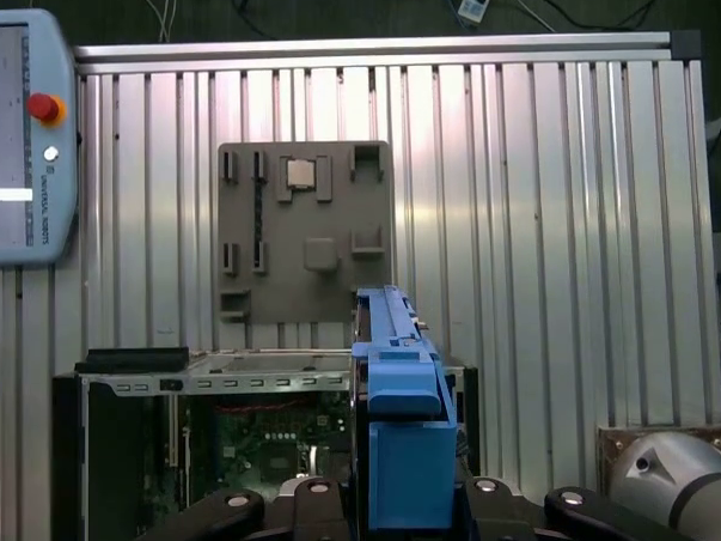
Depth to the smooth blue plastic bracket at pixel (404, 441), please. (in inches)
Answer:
about 4.4 inches
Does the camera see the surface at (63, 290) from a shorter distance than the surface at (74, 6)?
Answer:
yep
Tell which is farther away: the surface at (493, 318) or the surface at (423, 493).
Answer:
the surface at (493, 318)
